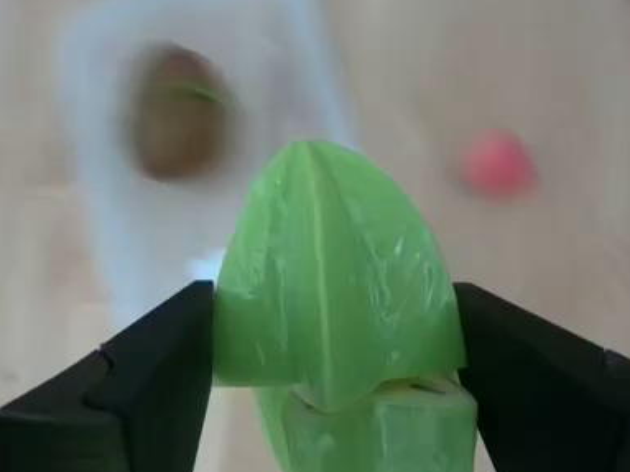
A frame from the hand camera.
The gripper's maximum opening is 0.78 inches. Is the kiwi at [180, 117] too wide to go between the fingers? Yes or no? yes
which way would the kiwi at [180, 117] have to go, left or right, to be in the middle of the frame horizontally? right
